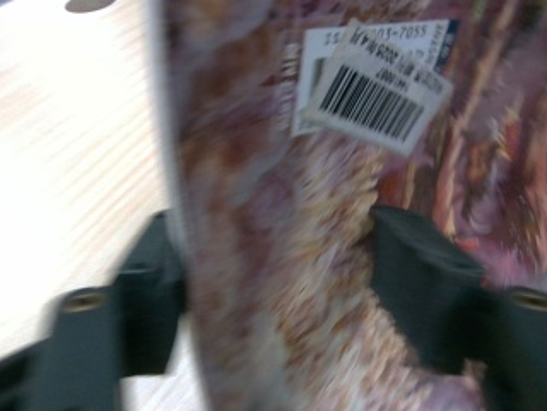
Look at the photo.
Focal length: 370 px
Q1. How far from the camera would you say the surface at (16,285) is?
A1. 0.155 m

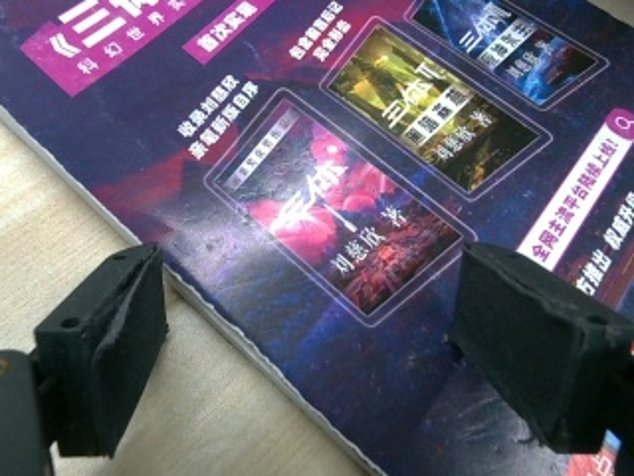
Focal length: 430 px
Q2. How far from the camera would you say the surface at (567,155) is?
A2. 0.126 m

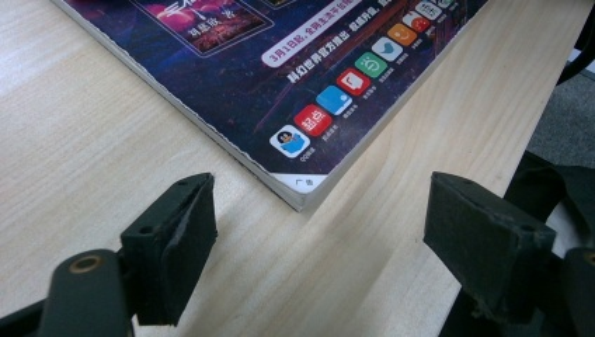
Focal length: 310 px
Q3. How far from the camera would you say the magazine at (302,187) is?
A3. 0.109 m

